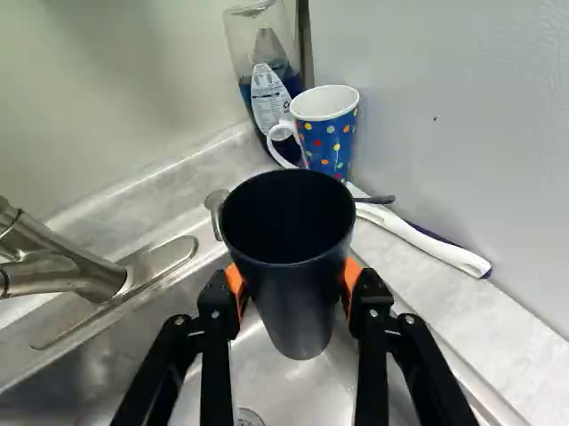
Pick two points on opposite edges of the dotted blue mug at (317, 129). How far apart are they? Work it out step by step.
Actual size ≈ 10.2 cm
Opposite edges: (276, 123), (353, 135)
Apparent size = √((353 − 276)² + (135 − 123)²) = 78 px
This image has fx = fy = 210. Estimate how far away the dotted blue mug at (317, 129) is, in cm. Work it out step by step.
Depth = focal length × actual size / apparent size = 210 × 10.2 / 78 = 27.5 cm
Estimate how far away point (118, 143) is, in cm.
29.7
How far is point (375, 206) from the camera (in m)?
0.304
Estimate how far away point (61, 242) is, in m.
0.238
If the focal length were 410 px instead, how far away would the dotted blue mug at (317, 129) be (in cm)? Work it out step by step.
Depth = focal length × actual size / apparent size = 410 × 10.2 / 78 = 53.6 cm
